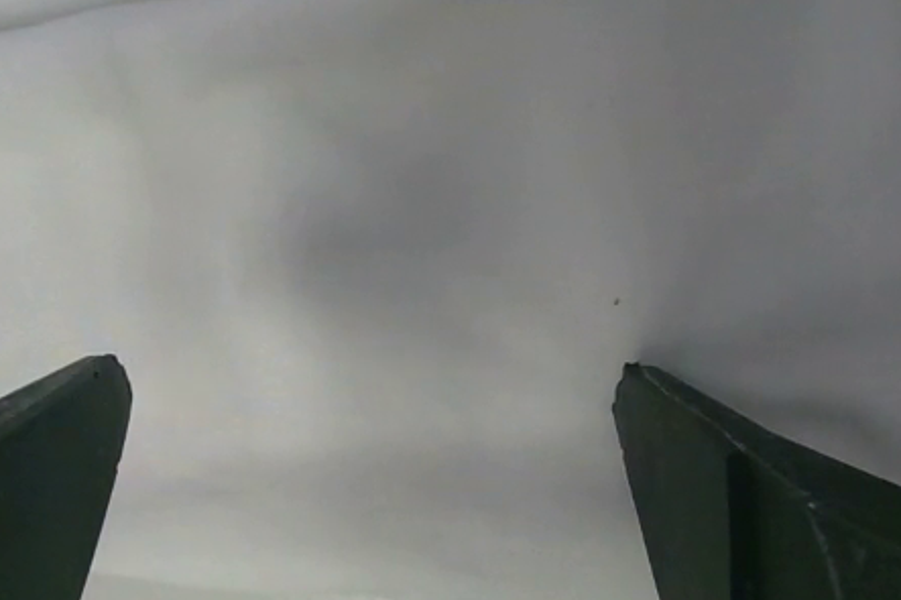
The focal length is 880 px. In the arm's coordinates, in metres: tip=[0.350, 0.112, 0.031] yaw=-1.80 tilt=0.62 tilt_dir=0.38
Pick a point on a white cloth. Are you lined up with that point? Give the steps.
White cloth: at (375, 106)
Spot straight below the gripper: (417, 339)
Gap right in the picture ≈ -0.007 m
Gap up in the picture ≈ 0.043 m
Picture right, in the arm's axes = (cos(yaw), sin(yaw)) = (cos(-1.80), sin(-1.80)) = (-0.227, -0.974)
Picture up, in the arm's axes = (-sin(yaw), cos(yaw)) = (0.974, -0.227)
Move = gap right × picture right + gap up × picture up = -0.007 × (-0.227, -0.974) + 0.043 × (0.974, -0.227) = (0.043, -0.003) m
Goal = tip + move = (0.350, 0.112) + (0.043, -0.003) = (0.393, 0.109) m
Distance to move = √(0.043² + (-0.003)²) = 0.043 m
Lined up (within 0.02 m)? 0.043 ≥ 0.02, so no
